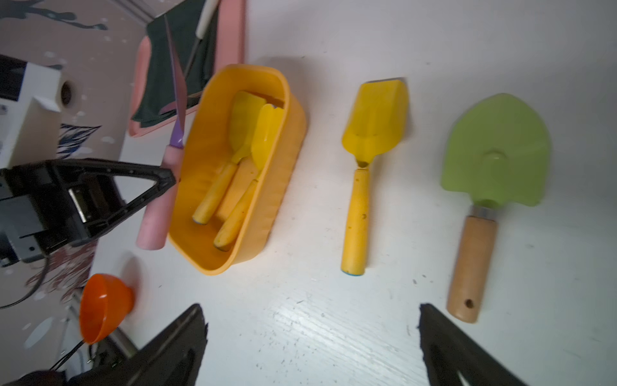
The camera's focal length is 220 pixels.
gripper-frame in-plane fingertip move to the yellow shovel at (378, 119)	right: 2.8 in, then up: 2.0 in
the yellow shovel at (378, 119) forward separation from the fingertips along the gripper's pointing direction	6.6 in
